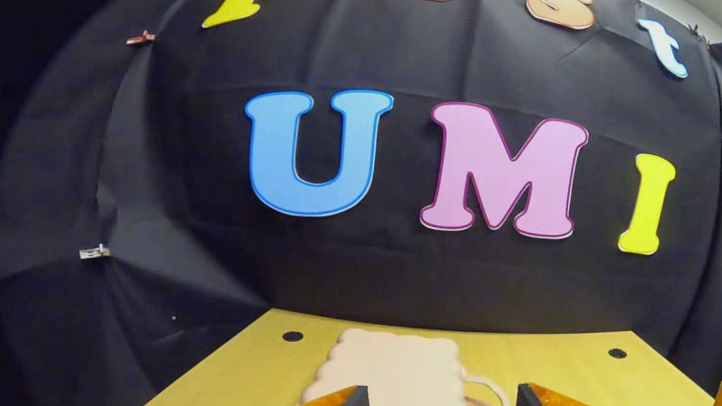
### Can you tell me whether pixel (199, 280) or pixel (496, 122) is closer to the camera?
pixel (496, 122)

### What is the distance between the camera and pixel (536, 325) (cm)? Number only.
65.5

### Say the depth of pixel (524, 354). Give it in cm. Number only.
57.3

### If you stretched a string from pixel (199, 280) straight to pixel (524, 354), how long would it be (cm)? Number only.
90.4

### Give me the range from the camera to pixel (643, 233). Give it in cm. Number only.
54.3

### Could you work out the distance between pixel (540, 307) and pixel (643, 233) (cm)? Number only.
37.4

### What distance separates pixel (483, 221) from the camera (cm)? Number only.
63.5

